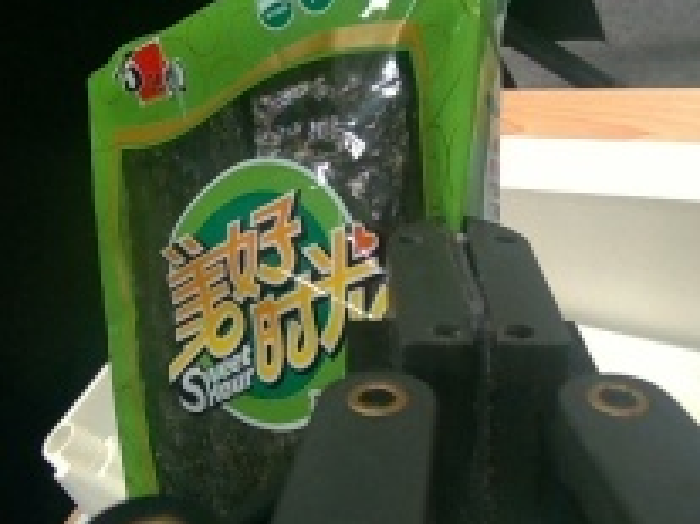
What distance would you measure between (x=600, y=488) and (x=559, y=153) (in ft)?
1.280

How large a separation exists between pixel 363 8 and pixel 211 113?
0.148 feet

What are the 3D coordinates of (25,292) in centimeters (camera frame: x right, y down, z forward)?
(-48.0, 4.4, 112.0)

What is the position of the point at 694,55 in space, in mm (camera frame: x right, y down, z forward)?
(679, -405, 1392)

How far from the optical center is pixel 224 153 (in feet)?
0.509

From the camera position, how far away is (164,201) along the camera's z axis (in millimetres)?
167

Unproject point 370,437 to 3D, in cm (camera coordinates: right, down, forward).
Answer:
(0.2, 1.6, 6.6)

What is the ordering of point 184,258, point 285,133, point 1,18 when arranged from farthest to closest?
point 1,18 > point 184,258 > point 285,133

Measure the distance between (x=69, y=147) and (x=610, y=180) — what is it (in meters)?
0.940

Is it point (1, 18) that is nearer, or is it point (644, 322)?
point (644, 322)

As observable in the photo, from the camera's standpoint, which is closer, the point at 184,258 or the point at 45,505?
the point at 184,258

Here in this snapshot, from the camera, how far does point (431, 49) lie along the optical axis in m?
0.121

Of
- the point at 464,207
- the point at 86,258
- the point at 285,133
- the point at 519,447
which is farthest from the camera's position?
the point at 86,258

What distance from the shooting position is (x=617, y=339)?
31.7 centimetres

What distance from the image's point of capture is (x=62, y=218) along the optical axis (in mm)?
1141

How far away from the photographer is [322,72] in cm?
13.5

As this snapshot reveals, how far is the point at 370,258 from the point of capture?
129 mm

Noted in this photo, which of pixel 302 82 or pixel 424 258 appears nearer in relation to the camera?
pixel 424 258

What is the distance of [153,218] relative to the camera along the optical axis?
0.169m

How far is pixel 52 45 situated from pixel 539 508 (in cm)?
116.5

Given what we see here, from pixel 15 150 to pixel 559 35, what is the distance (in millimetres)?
968

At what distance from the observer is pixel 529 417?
0.264 feet

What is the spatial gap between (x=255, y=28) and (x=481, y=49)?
51mm
